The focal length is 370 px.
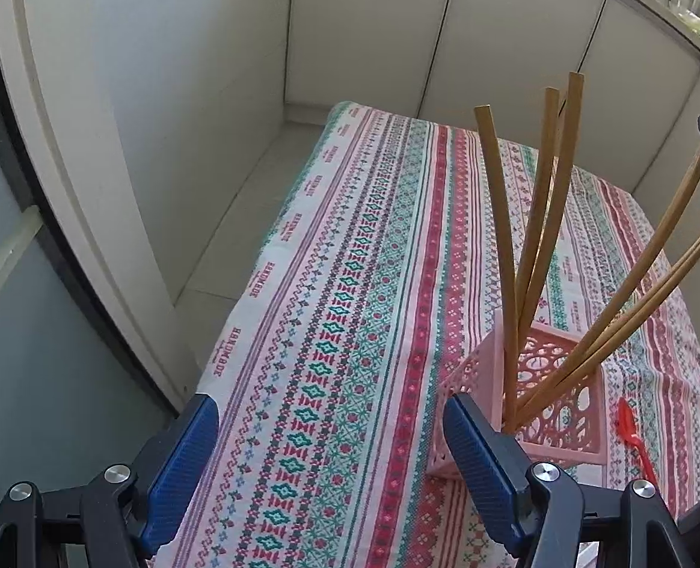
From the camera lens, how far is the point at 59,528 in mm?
48

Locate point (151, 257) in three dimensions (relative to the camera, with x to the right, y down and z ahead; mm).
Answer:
(-176, -25, 296)

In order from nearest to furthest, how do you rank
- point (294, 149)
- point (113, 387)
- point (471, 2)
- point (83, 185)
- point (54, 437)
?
point (83, 185), point (54, 437), point (113, 387), point (471, 2), point (294, 149)

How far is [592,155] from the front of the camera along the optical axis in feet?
3.077

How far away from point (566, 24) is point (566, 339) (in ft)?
3.164

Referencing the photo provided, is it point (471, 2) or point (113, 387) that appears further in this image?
point (471, 2)

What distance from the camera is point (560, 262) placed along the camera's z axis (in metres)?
0.388

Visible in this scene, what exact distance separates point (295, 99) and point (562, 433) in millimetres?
1084

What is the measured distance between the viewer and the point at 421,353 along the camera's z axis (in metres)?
0.279

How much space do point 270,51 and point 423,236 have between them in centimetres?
71.3

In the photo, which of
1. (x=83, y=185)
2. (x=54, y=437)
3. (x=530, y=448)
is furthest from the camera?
(x=54, y=437)

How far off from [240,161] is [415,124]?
45.7 centimetres

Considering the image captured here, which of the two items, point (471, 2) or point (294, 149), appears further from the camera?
point (294, 149)

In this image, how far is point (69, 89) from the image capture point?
5.48 inches

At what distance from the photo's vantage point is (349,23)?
801 mm

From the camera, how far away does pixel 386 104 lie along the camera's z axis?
0.976 meters

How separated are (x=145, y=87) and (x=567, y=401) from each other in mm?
542

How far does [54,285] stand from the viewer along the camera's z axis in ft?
0.635

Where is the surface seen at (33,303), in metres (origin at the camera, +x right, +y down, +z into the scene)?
(-0.202, 0.010, 0.174)

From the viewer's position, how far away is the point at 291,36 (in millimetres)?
846

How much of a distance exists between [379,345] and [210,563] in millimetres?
195

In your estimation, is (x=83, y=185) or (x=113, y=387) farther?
(x=113, y=387)

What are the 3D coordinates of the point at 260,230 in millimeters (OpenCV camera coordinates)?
(-194, -118, 787)
